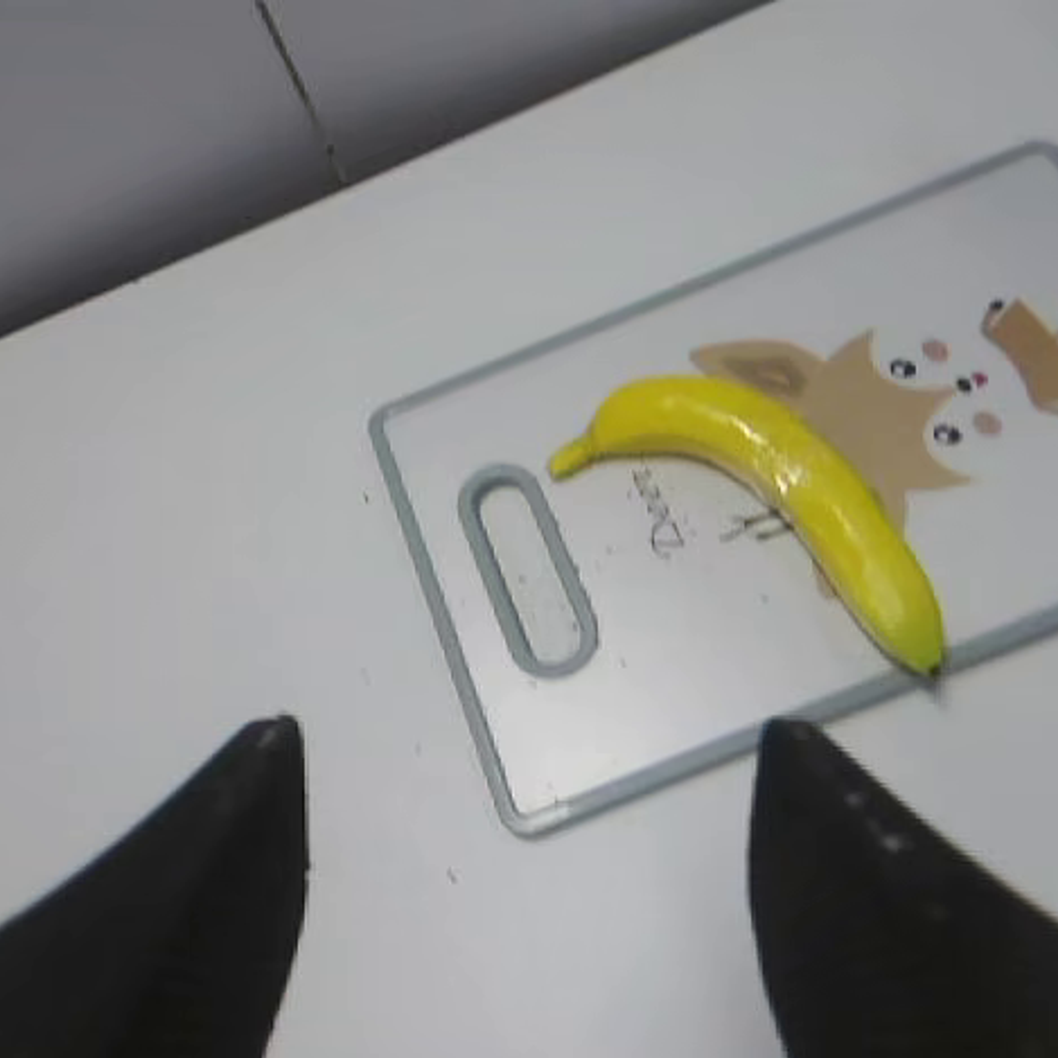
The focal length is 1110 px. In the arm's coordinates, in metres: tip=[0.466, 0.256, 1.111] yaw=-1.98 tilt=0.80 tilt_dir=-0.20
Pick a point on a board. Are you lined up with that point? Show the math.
Board: at (524, 779)
Going straight down, the gripper lands at: (693, 936)
Gap right in the picture ≈ -0.063 m
Gap up in the picture ≈ 0.058 m
Picture right, in the arm's axes = (cos(yaw), sin(yaw)) = (cos(-1.98), sin(-1.98)) = (-0.398, -0.917)
Picture up, in the arm's axes = (-sin(yaw), cos(yaw)) = (0.917, -0.398)
Move = gap right * picture right + gap up * picture up = -0.063 * (-0.398, -0.917) + 0.058 * (0.917, -0.398) = (0.078, 0.035) m
New position = tip + move = (0.466, 0.256) + (0.078, 0.035) = (0.544, 0.291) m
Length of the move = sqrt(0.078^2 + 0.035^2) = 0.085 m
Lined up (within 0.02 m)? 0.085 >= 0.02, so no
